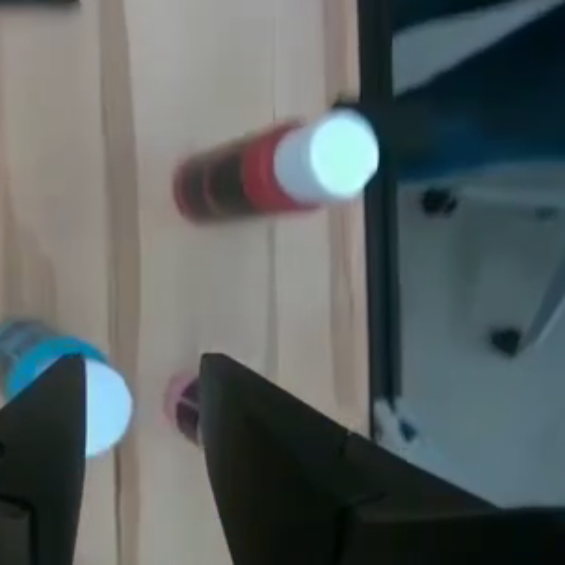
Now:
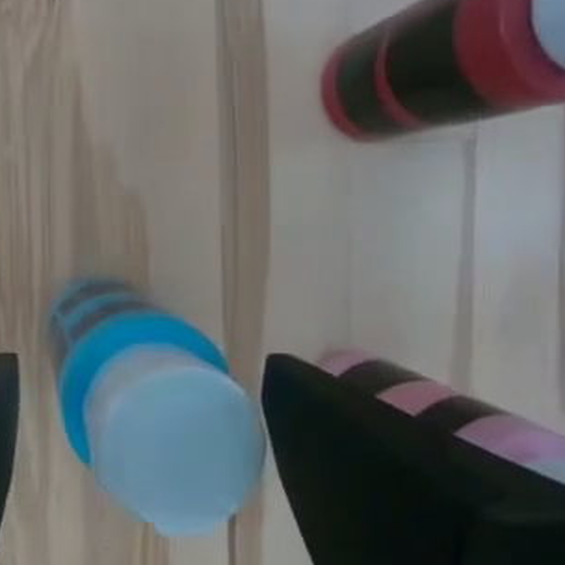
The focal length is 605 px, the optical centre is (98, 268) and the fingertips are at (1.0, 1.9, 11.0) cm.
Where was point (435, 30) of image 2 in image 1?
[231, 167]
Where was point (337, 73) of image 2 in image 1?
[182, 179]
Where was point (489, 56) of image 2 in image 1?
[257, 187]
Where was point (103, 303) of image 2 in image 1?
[31, 333]
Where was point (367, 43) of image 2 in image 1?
[199, 163]
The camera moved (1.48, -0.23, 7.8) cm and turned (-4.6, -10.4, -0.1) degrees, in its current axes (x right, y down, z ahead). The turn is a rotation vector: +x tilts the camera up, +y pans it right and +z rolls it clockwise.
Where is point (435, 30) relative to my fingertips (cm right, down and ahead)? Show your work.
Match in image 1: (231, 167)
Lens distortion: small
Corrected for the turn = (231, 167) rotated by (4.6, 10.4, 0.1) degrees = (356, 109)
Disparity in x = 356 - 435 = -79 px
Pixels from centre = 356 - 98 = 258 px
Depth = (focal length * move right - pixels from centre * move ahead) / disparity = (605 * 1.48 - 258 * 7.8) / (-79) = (895.4 - 2012.4) / (-79) = -1117 / (-79) = 14.1 cm
Right of the camera = (x - centre x) * depth / focal length = (435 - 98) * 14.1 / 605 = 7.9 cm
Down from the camera = (y - centre y) * depth / focal length = (30 - 268) * 14.1 / 605 = -5.5 cm
Offset = (right, down, depth) - fingertips = (7.9, -5.5, 14.1) - (1.0, 1.9, 11.0) = (6.9, -7.4, 3.1) cm
Between the fingers? no
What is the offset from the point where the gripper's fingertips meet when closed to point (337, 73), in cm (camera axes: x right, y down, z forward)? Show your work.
Match in image 1: (182, 179)
Lens distortion: small
Corrected for the turn = (182, 179) rotated by (4.6, 10.4, 0.1) degrees = (301, 124)
Disparity in y = 124 - 73 = 51 px
Pixels from centre = 124 - 268 = -144 px
Depth = (focal length * move down - pixels from centre * move ahead) / disparity = (605 * (-0.23) - (-144) * 7.8) / 51 = (-139.15 - (-1123.2)) / 51 = 984.05 / 51 = 19.3 cm
Right of the camera = (x - centre x) * depth / focal length = (337 - 98) * 19.3 / 605 = 7.6 cm
Down from the camera = (y - centre y) * depth / focal length = (73 - 268) * 19.3 / 605 = -6.2 cm
Offset = (right, down, depth) - fingertips = (7.6, -6.2, 19.3) - (1.0, 1.9, 11.0) = (6.6, -8.1, 8.3) cm
Between the fingers? no
